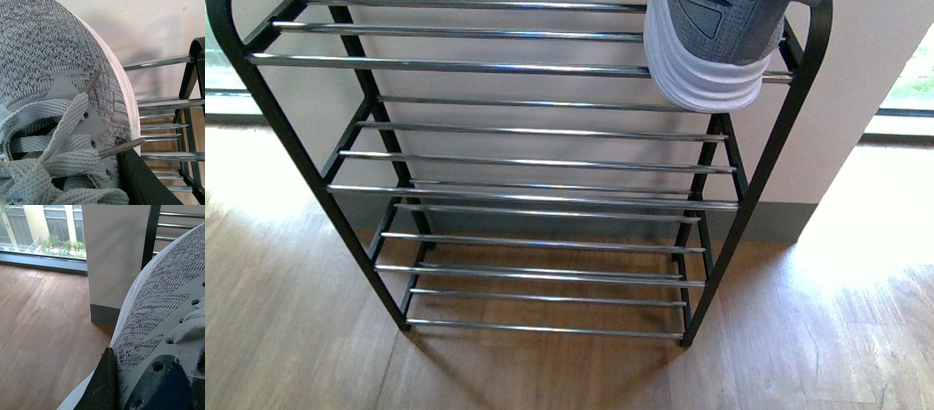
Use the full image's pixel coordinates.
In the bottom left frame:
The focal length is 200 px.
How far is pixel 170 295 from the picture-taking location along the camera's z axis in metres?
0.102

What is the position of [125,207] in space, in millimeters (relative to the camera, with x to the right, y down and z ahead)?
(58, -249, 506)

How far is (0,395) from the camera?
0.682 metres

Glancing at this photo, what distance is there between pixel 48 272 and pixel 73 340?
0.552 meters

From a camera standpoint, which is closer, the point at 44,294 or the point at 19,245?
the point at 44,294

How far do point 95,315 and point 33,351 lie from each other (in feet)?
0.971

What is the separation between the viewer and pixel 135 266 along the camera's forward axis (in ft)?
2.072

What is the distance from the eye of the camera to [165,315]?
92 mm

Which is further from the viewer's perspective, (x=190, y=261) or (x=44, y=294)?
(x=44, y=294)

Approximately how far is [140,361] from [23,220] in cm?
132.5

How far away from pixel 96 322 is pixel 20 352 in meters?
0.341

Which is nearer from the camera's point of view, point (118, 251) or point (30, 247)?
point (118, 251)

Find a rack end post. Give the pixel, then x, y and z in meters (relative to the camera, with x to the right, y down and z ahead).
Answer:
(151, 228), at (0.080, -0.130, 0.335)

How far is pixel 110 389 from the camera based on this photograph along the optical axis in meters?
0.072

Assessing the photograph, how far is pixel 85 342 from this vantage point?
82.9cm

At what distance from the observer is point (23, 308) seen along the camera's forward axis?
3.250 feet

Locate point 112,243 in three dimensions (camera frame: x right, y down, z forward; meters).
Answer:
(0.029, -0.186, 0.593)

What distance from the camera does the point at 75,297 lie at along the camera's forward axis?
103.5 centimetres
